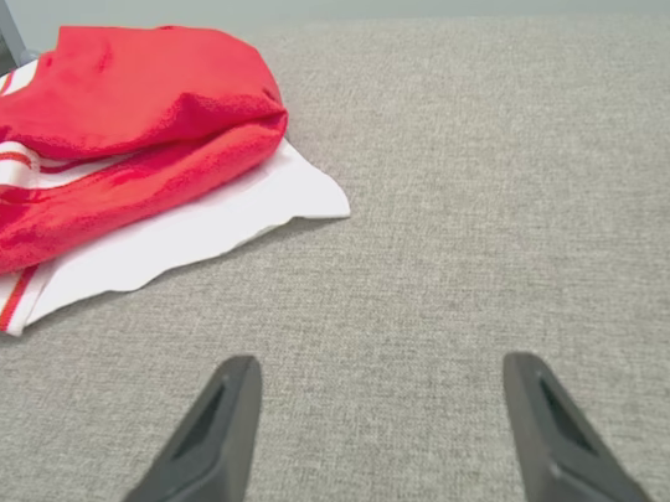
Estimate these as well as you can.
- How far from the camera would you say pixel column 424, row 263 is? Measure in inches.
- About 8.0 inches from the camera.
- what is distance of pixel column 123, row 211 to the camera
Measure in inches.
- About 8.9 inches.
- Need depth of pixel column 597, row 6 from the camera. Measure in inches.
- It's about 25.5 inches away.
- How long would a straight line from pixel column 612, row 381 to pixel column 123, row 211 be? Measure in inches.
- roughly 6.7 inches
